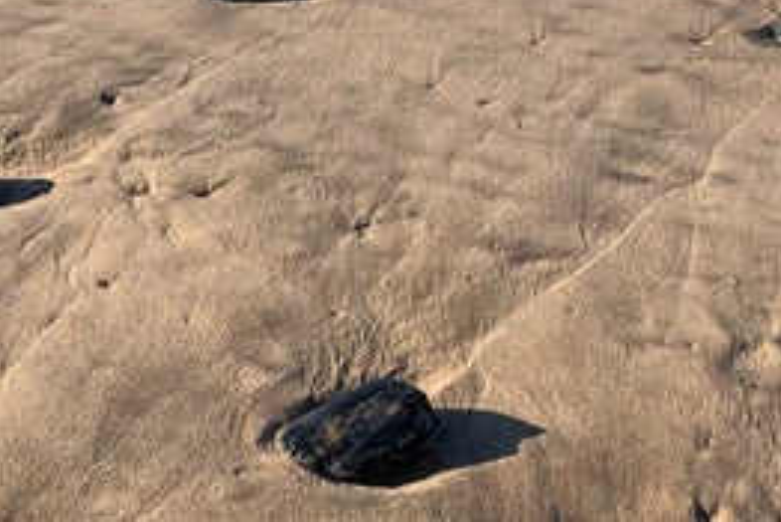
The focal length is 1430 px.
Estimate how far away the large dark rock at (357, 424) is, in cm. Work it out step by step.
Edges: (301, 469), (431, 401)
True size: about 24.5 cm
Size in the image = sqrt((431 - 301)^2 + (469 - 401)^2) = 147 px
Distance from the camera = focal length * true size / size in the image = 1430 * 24.5 / 147 = 238.3 cm
